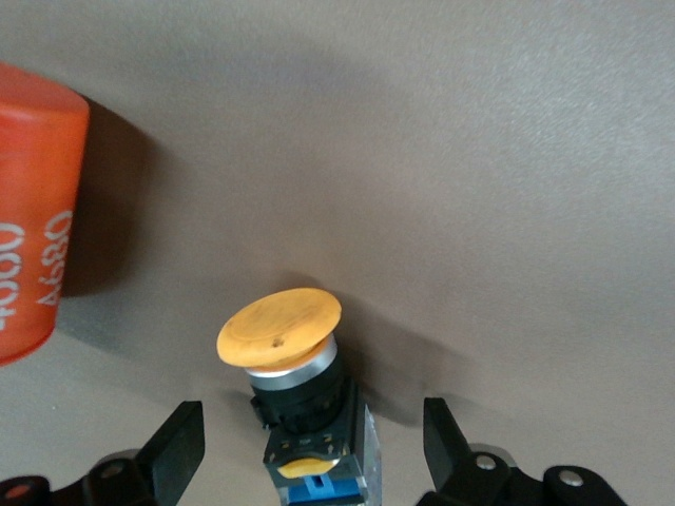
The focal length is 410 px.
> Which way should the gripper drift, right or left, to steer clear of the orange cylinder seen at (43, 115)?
Right.
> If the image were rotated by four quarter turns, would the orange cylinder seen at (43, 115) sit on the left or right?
Left.
